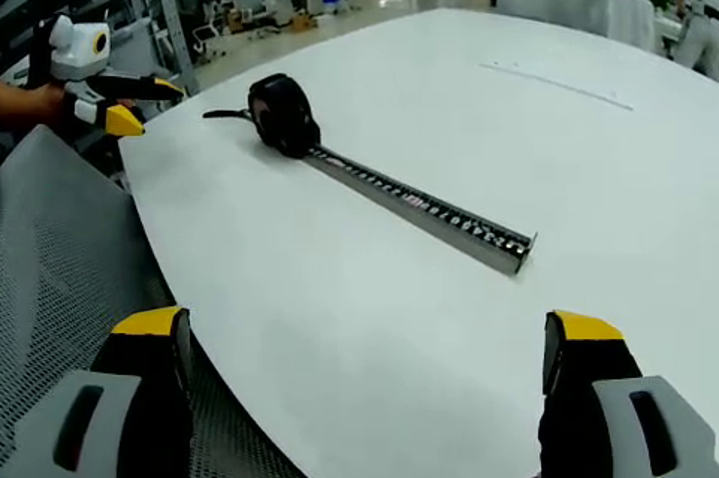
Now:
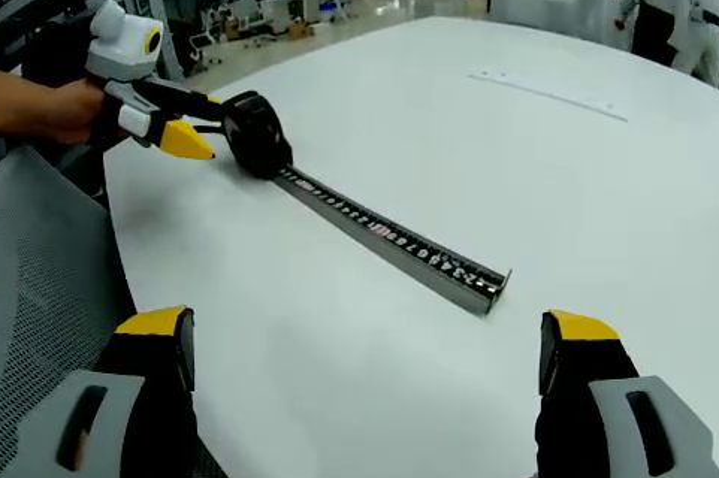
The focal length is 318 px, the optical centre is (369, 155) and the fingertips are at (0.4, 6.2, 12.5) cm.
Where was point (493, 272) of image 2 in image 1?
[520, 235]
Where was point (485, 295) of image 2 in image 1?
[514, 255]
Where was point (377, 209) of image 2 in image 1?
[408, 182]
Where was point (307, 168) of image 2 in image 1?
[334, 147]
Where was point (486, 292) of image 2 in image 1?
[515, 253]
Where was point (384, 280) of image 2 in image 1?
[415, 247]
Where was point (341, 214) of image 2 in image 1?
[374, 187]
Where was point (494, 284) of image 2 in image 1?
[522, 245]
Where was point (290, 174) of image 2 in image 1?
[320, 152]
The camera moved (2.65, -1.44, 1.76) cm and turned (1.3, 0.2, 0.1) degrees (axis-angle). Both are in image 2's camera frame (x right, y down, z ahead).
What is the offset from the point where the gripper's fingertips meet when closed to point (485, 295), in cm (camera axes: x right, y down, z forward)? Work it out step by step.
Same point in image 1: (514, 255)
Lens distortion: too large to triangulate
Depth by eye ≈ 17.7 cm
Right of the camera ≈ 7.3 cm
Down from the camera ≈ 8.8 cm
Offset = (right, down, depth) - fingertips = (7.3, 8.8, 17.7) - (0.4, 6.2, 12.5) = (6.9, 2.6, 5.2) cm
Would the fingertips close on that exact spot? no
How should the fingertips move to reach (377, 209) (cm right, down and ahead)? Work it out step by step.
Same point in image 1: (408, 182)
Lens distortion: small
Corrected for the turn = (408, 182) rotated by (-1.3, -0.2, -0.1) degrees = (407, 189)
Shift in x = 407 - 377 = 30 px
Pixels from centre = 407 - 369 = 38 px
Depth = (focal length × move right - pixels from centre × move ahead) / shift = (318 × 2.65 - 38 × 1.76) / 30 = (842.7 - 66.88) / 30 = 775.82 / 30 = 25.9 cm
Right of the camera = (x - centre x) × depth / focal length = (377 - 369) × 25.9 / 318 = 0.7 cm
Down from the camera = (y - centre y) × depth / focal length = (209 - 155) × 25.9 / 318 = 4.4 cm
Offset = (right, down, depth) - fingertips = (0.7, 4.4, 25.9) - (0.4, 6.2, 12.5) = (0.3, -1.8, 13.4) cm
Would the fingertips close on that exact spot? no
